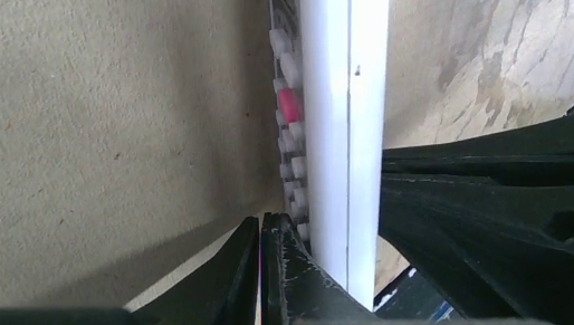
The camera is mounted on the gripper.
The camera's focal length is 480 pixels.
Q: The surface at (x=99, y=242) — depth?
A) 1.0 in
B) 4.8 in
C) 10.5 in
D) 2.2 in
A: B
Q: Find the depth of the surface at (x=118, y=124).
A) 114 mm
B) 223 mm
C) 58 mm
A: A
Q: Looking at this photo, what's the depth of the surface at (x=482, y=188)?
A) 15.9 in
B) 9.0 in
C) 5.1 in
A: C
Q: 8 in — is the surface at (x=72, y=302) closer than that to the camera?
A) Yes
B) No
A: A
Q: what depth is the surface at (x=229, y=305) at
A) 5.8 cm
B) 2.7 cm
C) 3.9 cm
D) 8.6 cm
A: D
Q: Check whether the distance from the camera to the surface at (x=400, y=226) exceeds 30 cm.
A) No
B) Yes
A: A
